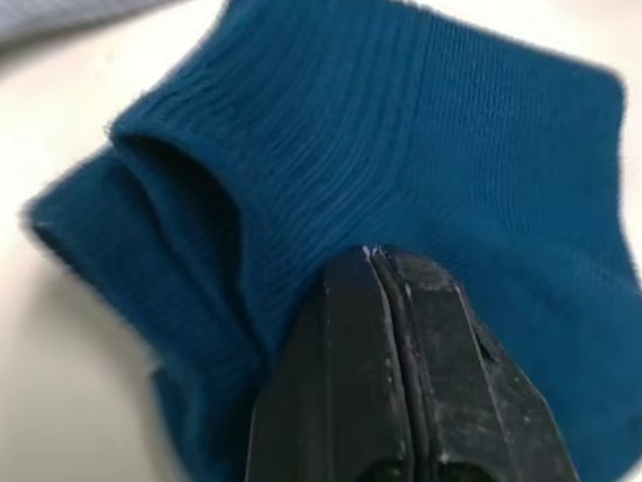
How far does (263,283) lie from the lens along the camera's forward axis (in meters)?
0.084

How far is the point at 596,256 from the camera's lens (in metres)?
0.115

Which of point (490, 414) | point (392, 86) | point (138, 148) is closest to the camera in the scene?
point (490, 414)

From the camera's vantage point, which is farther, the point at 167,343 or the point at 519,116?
the point at 519,116

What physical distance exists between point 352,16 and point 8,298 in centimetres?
8.0

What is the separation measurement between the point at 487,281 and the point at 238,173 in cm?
4.5

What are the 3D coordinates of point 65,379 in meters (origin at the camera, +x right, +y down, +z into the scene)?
(-0.043, 0.023, 0.106)

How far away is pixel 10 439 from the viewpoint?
0.101 metres

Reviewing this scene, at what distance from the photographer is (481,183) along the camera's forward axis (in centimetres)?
11.2

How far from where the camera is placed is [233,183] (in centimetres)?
8.6

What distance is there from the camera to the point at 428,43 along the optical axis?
0.386 feet

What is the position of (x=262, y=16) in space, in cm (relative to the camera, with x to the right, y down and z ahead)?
(-1.0, -3.9, 10.6)

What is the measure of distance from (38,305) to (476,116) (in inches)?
3.40

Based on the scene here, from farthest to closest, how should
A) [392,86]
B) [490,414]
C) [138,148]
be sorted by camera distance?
[392,86]
[138,148]
[490,414]

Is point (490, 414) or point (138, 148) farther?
point (138, 148)

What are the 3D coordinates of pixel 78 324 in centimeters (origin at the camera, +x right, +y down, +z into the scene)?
(-4.2, 1.4, 10.9)

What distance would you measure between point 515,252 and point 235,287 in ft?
0.165

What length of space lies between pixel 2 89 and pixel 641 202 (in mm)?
141

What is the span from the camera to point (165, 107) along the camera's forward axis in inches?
3.47

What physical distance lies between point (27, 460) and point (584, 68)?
0.415 feet

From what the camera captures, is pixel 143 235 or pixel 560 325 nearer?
pixel 143 235

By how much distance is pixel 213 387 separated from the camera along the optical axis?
0.267 ft

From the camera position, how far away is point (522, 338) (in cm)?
9.9
